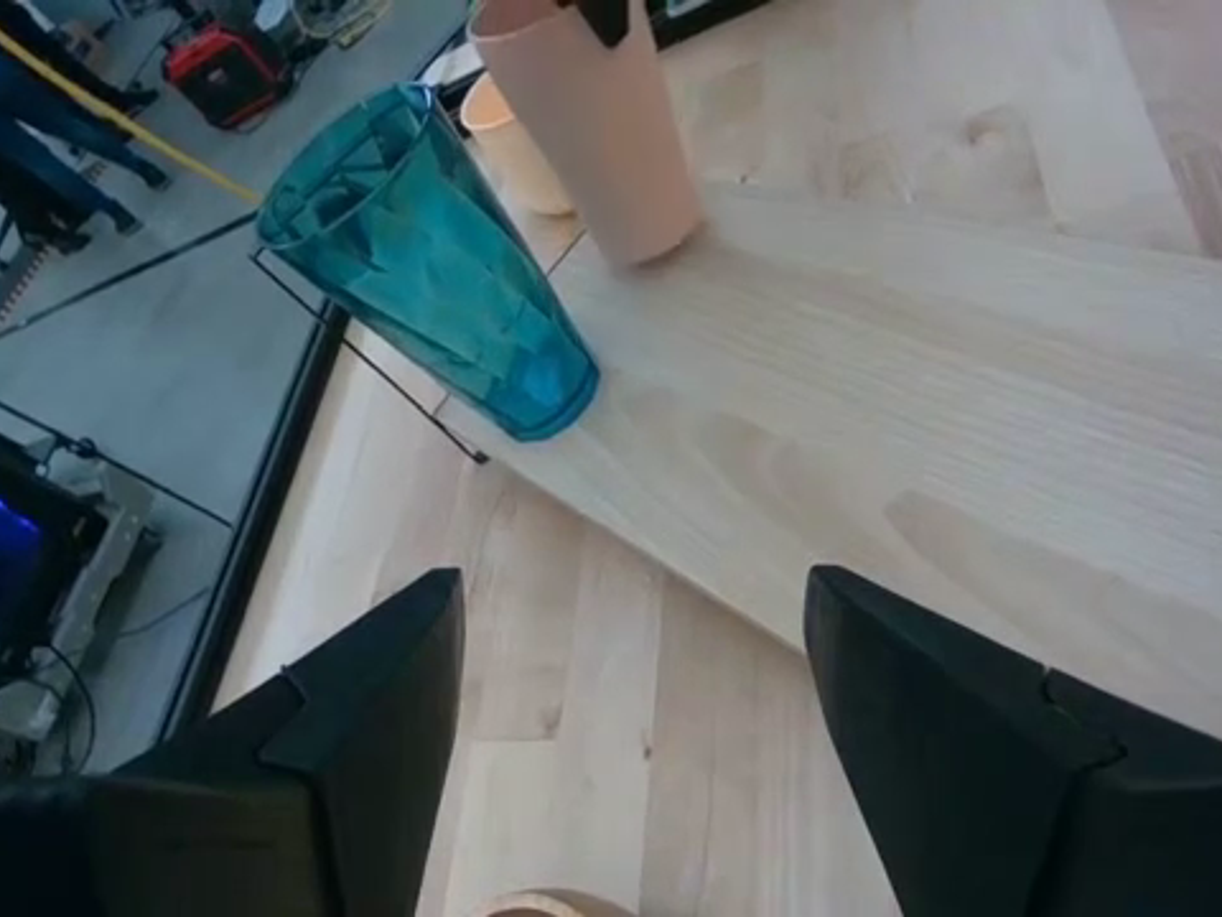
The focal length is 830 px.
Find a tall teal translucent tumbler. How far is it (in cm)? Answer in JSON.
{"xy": [385, 225], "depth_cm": 30.0}
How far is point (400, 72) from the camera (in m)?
3.227
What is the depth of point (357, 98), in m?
3.333
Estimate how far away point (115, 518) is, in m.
2.156
